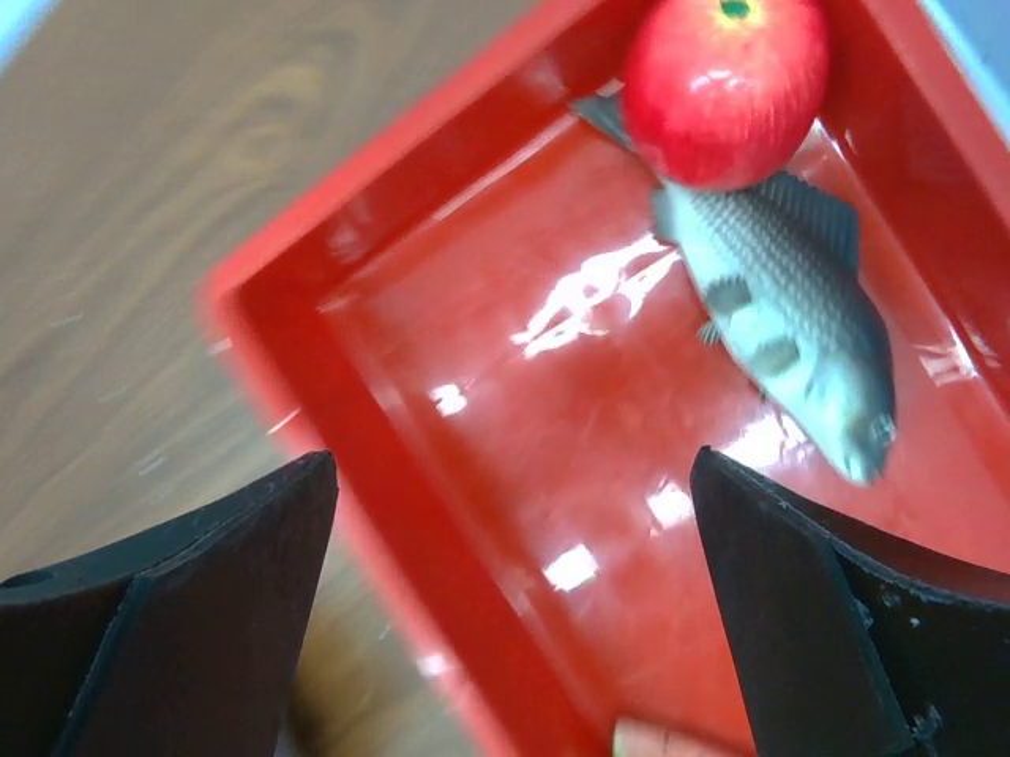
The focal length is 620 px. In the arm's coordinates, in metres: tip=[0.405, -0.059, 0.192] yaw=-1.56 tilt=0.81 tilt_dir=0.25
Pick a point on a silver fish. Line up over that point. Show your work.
Silver fish: pixel (783, 322)
Going straight down, the gripper lands at: (596, 391)
Error right in the picture ~ 0.082 m
Error up in the picture ~ 0.035 m
Picture right, in the arm's axes = (cos(yaw), sin(yaw)) = (cos(-1.56), sin(-1.56)) = (0.011, -1.000)
Picture up, in the arm's axes = (-sin(yaw), cos(yaw)) = (1.000, 0.011)
Move = error right * picture right + error up * picture up = 0.082 * (0.011, -1.000) + 0.035 * (1.000, 0.011) = (0.036, -0.082) m
Target = tip + move = (0.405, -0.059) + (0.036, -0.082) = (0.441, -0.141) m
Distance to move = sqrt(0.036**2 + (-0.082)**2) = 0.090 m
Already lined up (within 0.02 m)? 0.090 >= 0.02, so no
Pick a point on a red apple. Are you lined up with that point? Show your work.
Red apple: pixel (725, 78)
Going straight down, the gripper lands at: (596, 391)
Error right in the picture ~ 0.053 m
Error up in the picture ~ 0.121 m
Picture right, in the arm's axes = (cos(yaw), sin(yaw)) = (cos(-1.56), sin(-1.56)) = (0.011, -1.000)
Picture up, in the arm's axes = (-sin(yaw), cos(yaw)) = (1.000, 0.011)
Move = error right * picture right + error up * picture up = 0.053 * (0.011, -1.000) + 0.121 * (1.000, 0.011) = (0.122, -0.052) m
Target = tip + move = (0.405, -0.059) + (0.122, -0.052) = (0.527, -0.111) m
Distance to move = sqrt(0.122**2 + (-0.052)**2) = 0.133 m
Lined up (within 0.02 m)? 0.133 >= 0.02, so no
